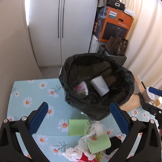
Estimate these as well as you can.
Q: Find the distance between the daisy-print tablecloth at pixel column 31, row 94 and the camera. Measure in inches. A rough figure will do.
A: Around 14 inches.
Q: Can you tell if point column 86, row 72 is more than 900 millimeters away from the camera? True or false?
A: false
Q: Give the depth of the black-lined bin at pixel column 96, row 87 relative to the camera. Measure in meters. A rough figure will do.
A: Maybe 0.35 meters.
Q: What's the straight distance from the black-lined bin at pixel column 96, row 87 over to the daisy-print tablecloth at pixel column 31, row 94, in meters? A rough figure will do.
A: About 0.34 meters.
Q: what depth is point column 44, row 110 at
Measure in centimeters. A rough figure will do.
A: It's 9 centimeters away.
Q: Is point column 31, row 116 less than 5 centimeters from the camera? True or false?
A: false
